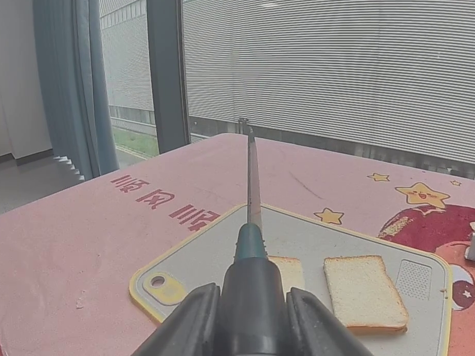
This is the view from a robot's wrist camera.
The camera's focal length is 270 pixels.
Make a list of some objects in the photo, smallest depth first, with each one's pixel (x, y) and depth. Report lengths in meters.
- white bread slice: [364, 298]; 0.190 m
- white bread slice: [291, 269]; 0.223 m

